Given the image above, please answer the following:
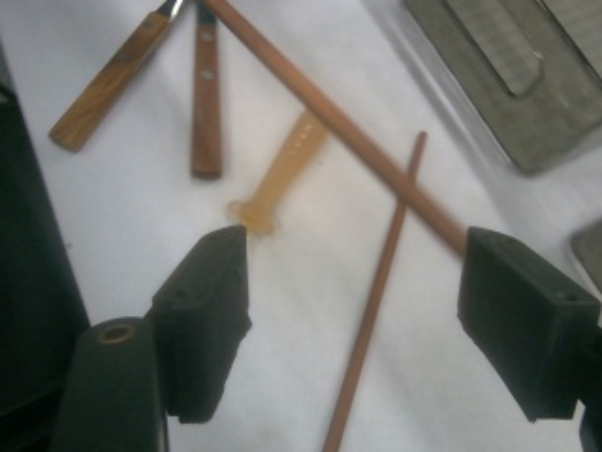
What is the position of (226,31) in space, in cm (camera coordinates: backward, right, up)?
(-26.0, -4.7, 12.3)

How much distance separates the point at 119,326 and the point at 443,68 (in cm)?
24.5

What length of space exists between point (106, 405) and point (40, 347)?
0.729 ft

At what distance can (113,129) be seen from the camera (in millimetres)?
238

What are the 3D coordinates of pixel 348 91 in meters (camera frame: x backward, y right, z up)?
(-0.246, 0.029, 0.081)

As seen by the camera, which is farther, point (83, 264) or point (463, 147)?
point (463, 147)

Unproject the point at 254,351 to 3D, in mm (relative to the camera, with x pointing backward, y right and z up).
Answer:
(-201, -22, -61)

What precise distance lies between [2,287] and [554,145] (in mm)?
310

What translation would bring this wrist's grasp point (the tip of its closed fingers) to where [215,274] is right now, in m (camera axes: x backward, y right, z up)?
(0.032, -0.030, -0.003)

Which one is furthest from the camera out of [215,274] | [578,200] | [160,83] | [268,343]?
[160,83]

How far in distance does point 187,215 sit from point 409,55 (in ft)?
0.550

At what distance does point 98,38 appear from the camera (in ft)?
0.844

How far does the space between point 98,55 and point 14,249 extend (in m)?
0.129

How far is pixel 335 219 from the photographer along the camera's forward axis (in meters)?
0.222

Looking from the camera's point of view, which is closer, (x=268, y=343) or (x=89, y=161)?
(x=268, y=343)

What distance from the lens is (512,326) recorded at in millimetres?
78

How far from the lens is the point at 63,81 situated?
9.76 inches

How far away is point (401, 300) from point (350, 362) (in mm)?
41

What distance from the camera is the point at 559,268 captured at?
8.38 inches

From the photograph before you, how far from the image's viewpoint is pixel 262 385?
0.197m

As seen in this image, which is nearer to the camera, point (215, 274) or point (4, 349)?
point (215, 274)

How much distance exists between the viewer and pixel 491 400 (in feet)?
0.635

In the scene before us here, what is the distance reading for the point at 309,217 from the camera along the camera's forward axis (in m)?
0.222

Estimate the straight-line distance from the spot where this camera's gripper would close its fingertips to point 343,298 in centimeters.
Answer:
10.2

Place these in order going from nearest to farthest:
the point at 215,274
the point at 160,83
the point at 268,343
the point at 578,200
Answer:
the point at 215,274 < the point at 268,343 < the point at 578,200 < the point at 160,83

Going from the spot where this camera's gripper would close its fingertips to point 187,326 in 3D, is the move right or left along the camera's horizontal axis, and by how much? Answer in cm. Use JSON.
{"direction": "left", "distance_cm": 3.2}

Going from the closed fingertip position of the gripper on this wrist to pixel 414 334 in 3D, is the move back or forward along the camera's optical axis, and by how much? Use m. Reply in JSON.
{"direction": "forward", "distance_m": 0.092}
